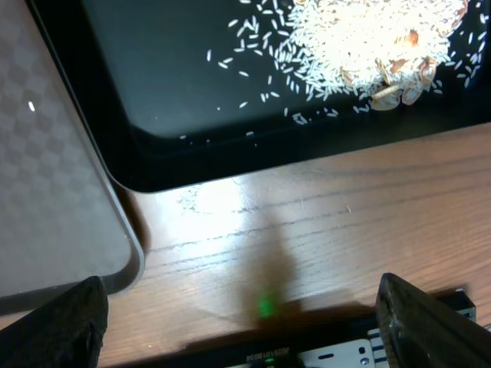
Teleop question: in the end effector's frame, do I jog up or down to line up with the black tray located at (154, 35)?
up
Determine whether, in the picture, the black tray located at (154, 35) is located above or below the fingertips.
above
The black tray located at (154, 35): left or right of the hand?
left
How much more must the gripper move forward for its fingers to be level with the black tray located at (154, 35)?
6 in
